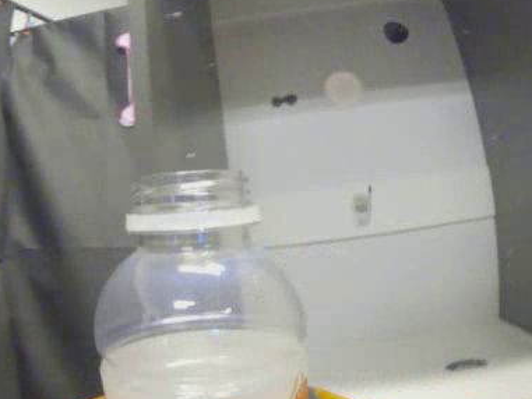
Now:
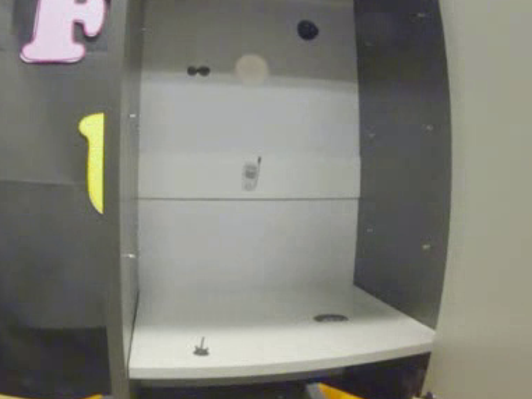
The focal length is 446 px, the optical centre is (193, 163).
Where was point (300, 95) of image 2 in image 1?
[404, 107]
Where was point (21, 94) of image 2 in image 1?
[123, 159]
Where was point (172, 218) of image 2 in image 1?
[279, 267]
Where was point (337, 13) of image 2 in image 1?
[423, 7]
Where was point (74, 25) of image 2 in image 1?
hidden
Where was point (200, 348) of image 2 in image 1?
out of view
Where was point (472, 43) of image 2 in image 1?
out of view
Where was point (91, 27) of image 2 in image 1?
hidden
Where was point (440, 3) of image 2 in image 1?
out of view
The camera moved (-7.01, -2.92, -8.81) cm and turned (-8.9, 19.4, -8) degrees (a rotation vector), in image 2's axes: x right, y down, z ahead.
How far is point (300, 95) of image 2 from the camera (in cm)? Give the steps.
In image 1: (404, 107)
Lens distortion: too large to triangulate
Depth ≈ 71.0 cm
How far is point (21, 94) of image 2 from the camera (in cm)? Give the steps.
In image 1: (123, 159)
Lens distortion: too large to triangulate
Depth ≈ 107.3 cm
